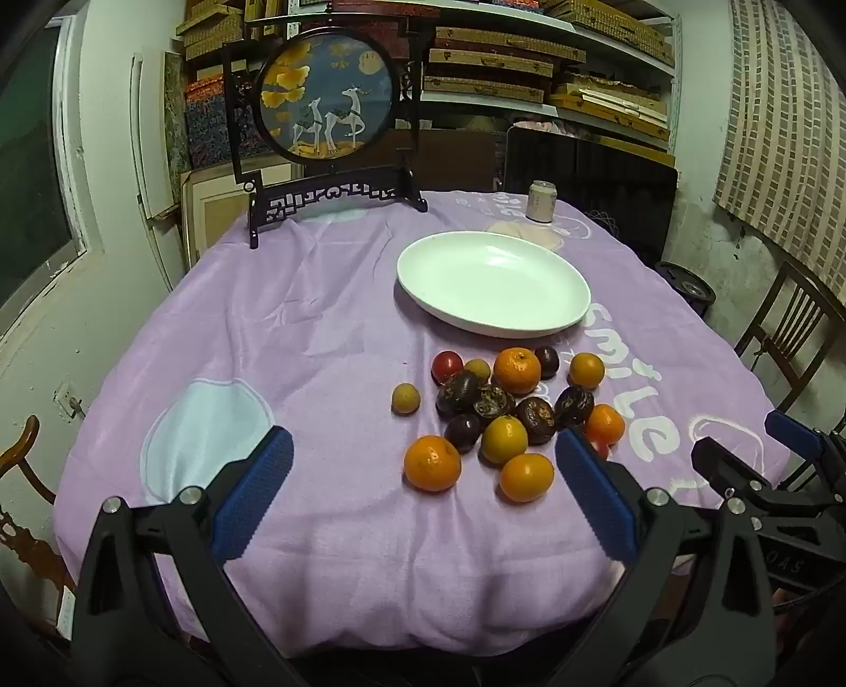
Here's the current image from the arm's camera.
I'd like to know the width of the orange.
Options: 6.1 cm | 3.9 cm
-> 3.9 cm
I'm trying to tell which is farther from the camera, the orange or the black stand.
Options: the orange | the black stand
-> the black stand
Which of these is closer to the viewer: the drink can or the white oval plate?
Options: the white oval plate | the drink can
-> the white oval plate
What's the 3D distance the black stand at (x=327, y=106) to the orange at (x=433, y=463)?
Options: 43.0 cm | 64.5 cm
-> 64.5 cm
